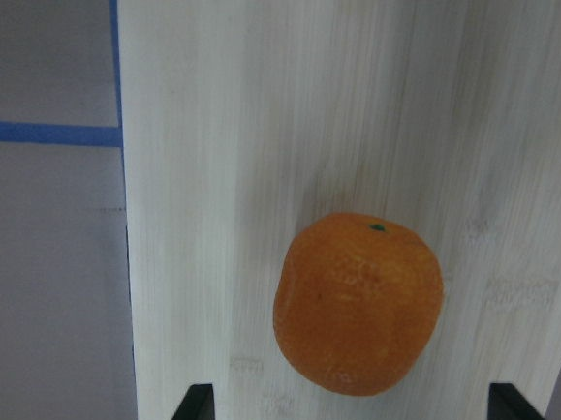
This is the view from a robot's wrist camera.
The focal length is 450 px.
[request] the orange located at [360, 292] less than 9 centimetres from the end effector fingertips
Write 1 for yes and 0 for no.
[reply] 1
